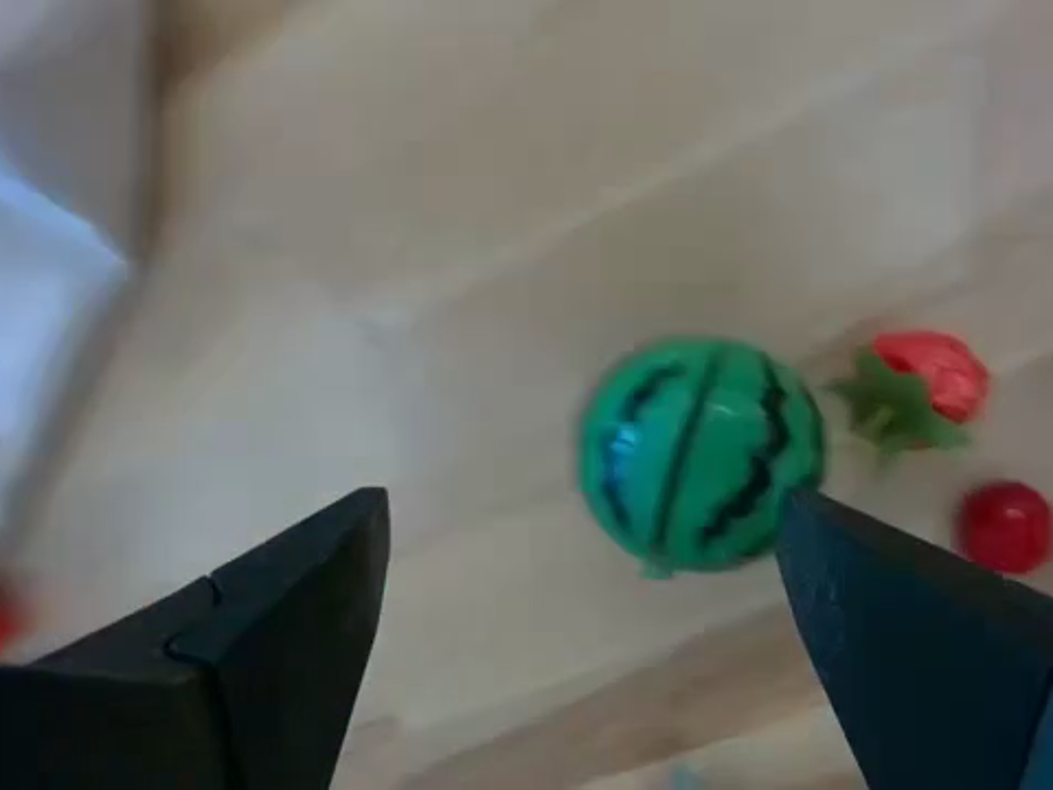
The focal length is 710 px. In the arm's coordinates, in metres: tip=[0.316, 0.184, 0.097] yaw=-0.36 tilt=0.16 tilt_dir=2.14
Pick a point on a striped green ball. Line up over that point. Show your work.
Striped green ball: pixel (707, 448)
Spot straight below the gripper: (612, 415)
Gap right in the image ≈ 0.022 m
Gap up in the image ≈ -0.005 m
Image right, in the arm's axes = (cos(yaw), sin(yaw)) = (cos(-0.36), sin(-0.36)) = (0.936, -0.352)
Image up, in the arm's axes = (-sin(yaw), cos(yaw)) = (0.352, 0.936)
Move = gap right × image right + gap up × image up = 0.022 × (0.936, -0.352) + (-0.005) × (0.352, 0.936) = (0.019, -0.012) m
Goal = tip + move = (0.316, 0.184) + (0.019, -0.012) = (0.335, 0.172) m
Distance to move = √(0.019² + (-0.012)²) = 0.022 m
Lined up to begin with (within 0.02 m)? 0.022 ≥ 0.02, so no
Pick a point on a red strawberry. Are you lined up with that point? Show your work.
Red strawberry: pixel (924, 376)
Spot straight below the gripper: (612, 415)
Gap right in the image ≈ 0.079 m
Gap up in the image ≈ 0.007 m
Image right, in the arm's axes = (cos(yaw), sin(yaw)) = (cos(-0.36), sin(-0.36)) = (0.936, -0.352)
Image up, in the arm's axes = (-sin(yaw), cos(yaw)) = (0.352, 0.936)
Move = gap right × image right + gap up × image up = 0.079 × (0.936, -0.352) + 0.007 × (0.352, 0.936) = (0.076, -0.021) m
Goal = tip + move = (0.316, 0.184) + (0.076, -0.021) = (0.392, 0.163) m
Distance to move = √(0.076² + (-0.021)²) = 0.079 m
Lined up (within 0.02 m)? 0.079 ≥ 0.02, so no
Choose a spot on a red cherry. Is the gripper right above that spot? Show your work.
Red cherry: pixel (1005, 523)
Spot straight below the gripper: (612, 415)
Gap right in the image ≈ 0.110 m
Gap up in the image ≈ -0.037 m
Image right, in the arm's axes = (cos(yaw), sin(yaw)) = (cos(-0.36), sin(-0.36)) = (0.936, -0.352)
Image up, in the arm's axes = (-sin(yaw), cos(yaw)) = (0.352, 0.936)
Move = gap right × image right + gap up × image up = 0.110 × (0.936, -0.352) + (-0.037) × (0.352, 0.936) = (0.090, -0.073) m
Goal = tip + move = (0.316, 0.184) + (0.090, -0.073) = (0.406, 0.111) m
Distance to move = √(0.090² + (-0.073)²) = 0.116 m
Lined up (within 0.02 m)? 0.116 ≥ 0.02, so no
